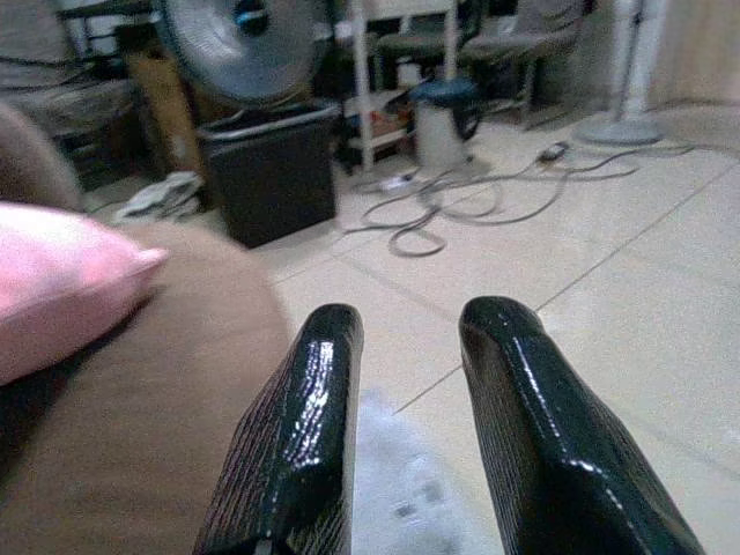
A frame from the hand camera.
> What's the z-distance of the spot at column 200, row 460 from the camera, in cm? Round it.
approximately 34 cm
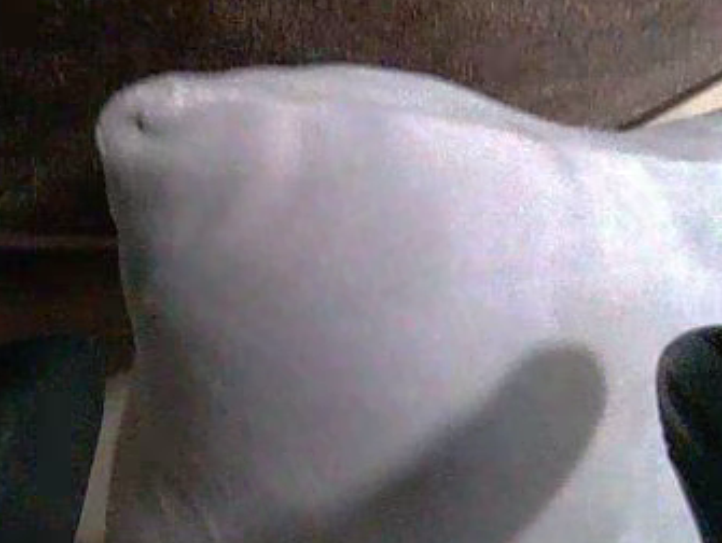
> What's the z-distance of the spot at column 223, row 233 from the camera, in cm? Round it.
approximately 11 cm
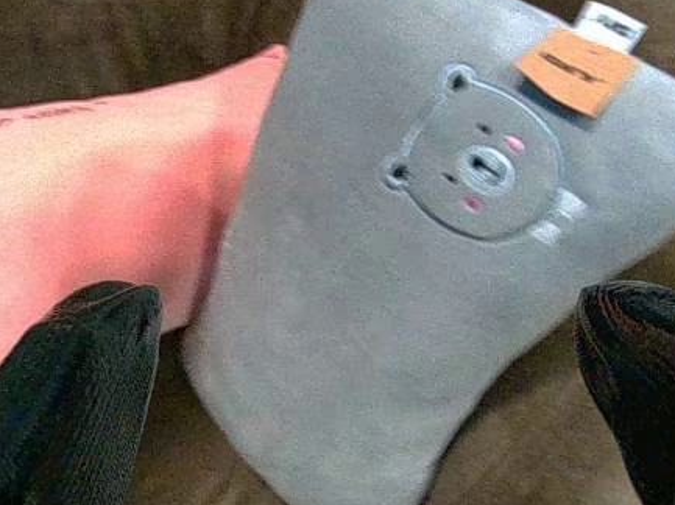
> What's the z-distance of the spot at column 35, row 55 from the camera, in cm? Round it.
approximately 71 cm
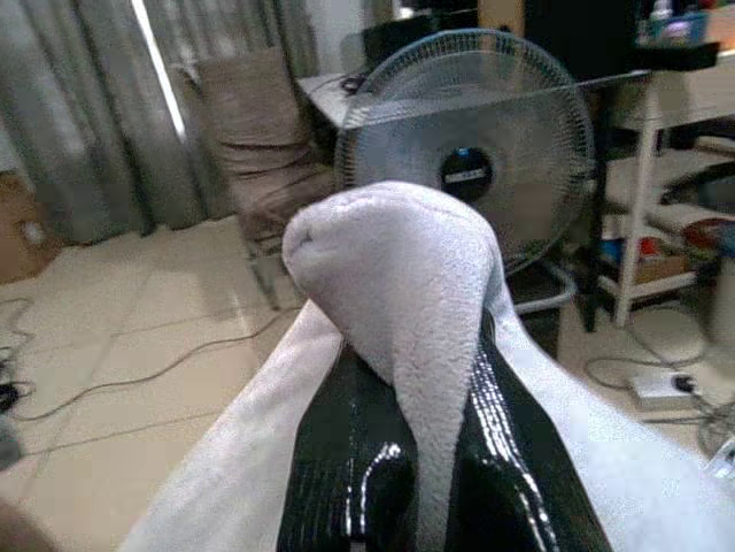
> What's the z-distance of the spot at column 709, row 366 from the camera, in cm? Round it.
approximately 107 cm
